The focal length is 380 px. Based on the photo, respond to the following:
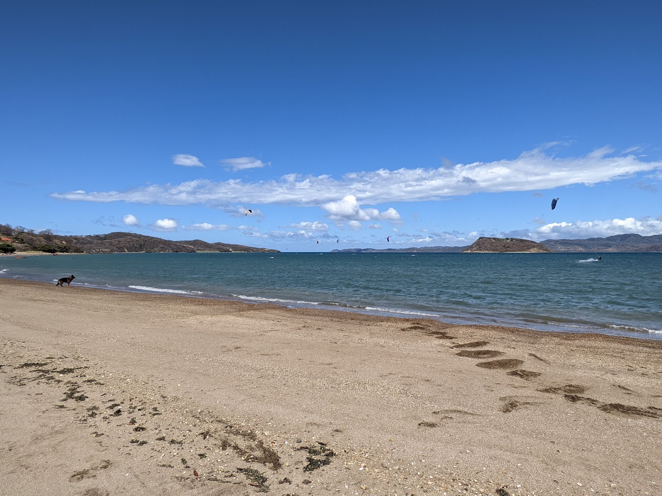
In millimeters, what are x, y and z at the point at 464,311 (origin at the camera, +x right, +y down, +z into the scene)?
(6790, 3242, 19484)

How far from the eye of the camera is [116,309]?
56.0 ft

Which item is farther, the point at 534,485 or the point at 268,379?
the point at 268,379

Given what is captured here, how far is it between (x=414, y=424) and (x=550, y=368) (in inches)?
196

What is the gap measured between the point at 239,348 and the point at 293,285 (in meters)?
23.1

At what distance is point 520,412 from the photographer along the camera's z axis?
6.10 metres

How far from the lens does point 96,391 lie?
21.4 feet

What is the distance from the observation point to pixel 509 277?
142ft

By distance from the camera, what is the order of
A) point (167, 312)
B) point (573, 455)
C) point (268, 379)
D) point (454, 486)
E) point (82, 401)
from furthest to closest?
point (167, 312) > point (268, 379) > point (82, 401) > point (573, 455) > point (454, 486)

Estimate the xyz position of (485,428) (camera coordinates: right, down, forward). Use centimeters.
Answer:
(220, 259, 546)

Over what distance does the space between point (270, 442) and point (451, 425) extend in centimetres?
261

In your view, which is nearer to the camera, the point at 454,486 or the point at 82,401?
the point at 454,486

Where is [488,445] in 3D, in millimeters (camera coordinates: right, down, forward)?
(2055, 2577, 4969)

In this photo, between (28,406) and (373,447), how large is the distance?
523 cm

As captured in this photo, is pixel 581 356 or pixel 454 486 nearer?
pixel 454 486

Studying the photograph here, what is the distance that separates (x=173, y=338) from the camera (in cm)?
1124

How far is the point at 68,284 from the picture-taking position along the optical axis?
30.2 metres

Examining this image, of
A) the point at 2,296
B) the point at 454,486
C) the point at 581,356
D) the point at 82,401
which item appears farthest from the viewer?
the point at 2,296

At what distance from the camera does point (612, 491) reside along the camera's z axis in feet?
13.4

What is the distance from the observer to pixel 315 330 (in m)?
13.1

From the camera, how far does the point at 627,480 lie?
428 centimetres

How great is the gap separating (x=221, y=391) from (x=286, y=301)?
16.0 m

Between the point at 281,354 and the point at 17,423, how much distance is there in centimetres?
527
